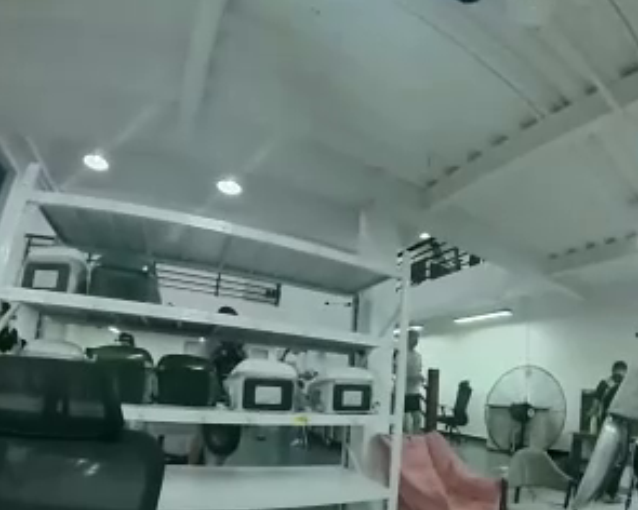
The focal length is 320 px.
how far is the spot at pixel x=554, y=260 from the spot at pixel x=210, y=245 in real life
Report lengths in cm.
393 centimetres
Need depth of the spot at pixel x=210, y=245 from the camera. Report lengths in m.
1.74 metres
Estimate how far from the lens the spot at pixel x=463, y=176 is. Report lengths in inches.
100 inches
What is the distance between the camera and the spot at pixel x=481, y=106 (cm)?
200 centimetres
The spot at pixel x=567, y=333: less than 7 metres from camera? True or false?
true
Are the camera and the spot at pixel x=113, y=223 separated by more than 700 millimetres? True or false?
true
